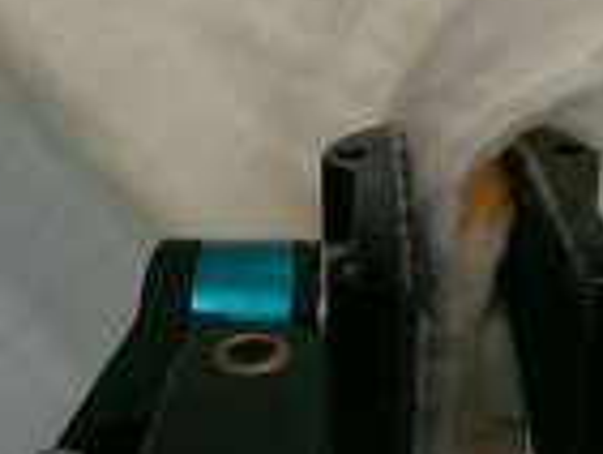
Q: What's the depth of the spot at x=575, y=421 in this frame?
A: about 7.7 centimeters
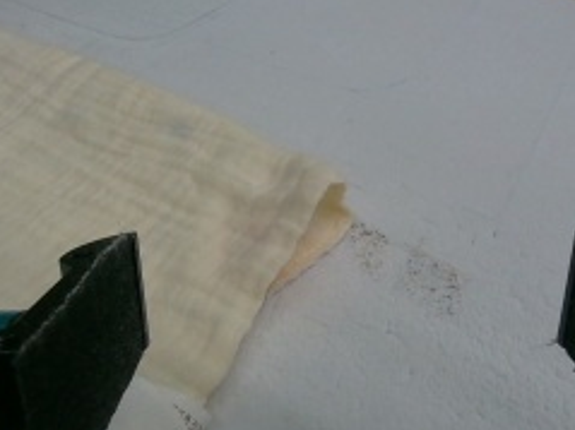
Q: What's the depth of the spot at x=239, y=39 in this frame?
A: about 30.5 centimeters
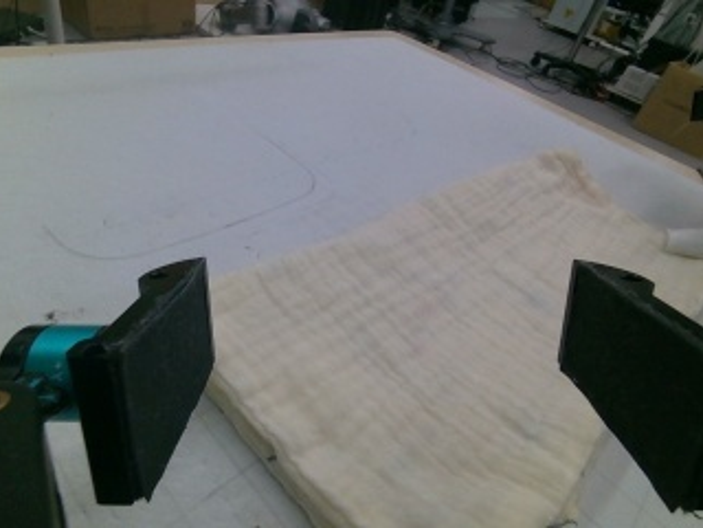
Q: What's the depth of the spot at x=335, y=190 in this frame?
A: about 28.4 centimeters
